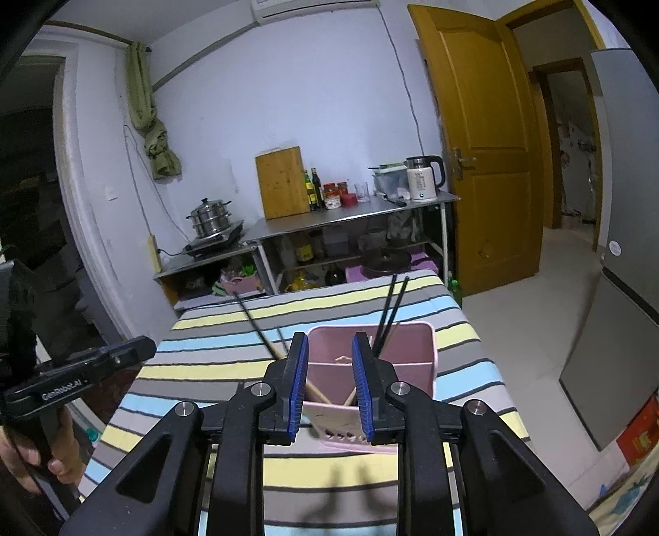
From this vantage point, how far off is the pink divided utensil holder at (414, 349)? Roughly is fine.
0.3 metres.
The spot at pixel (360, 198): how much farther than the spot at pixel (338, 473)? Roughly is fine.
1.3 metres.
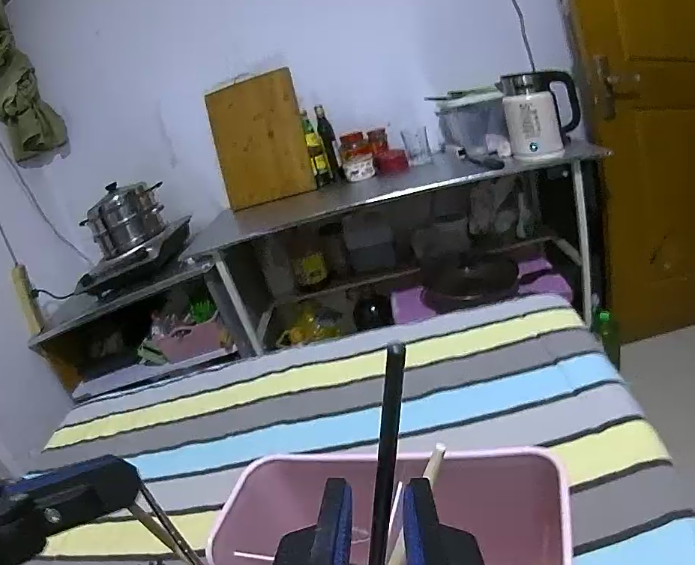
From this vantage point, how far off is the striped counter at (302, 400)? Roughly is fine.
0.5 metres.
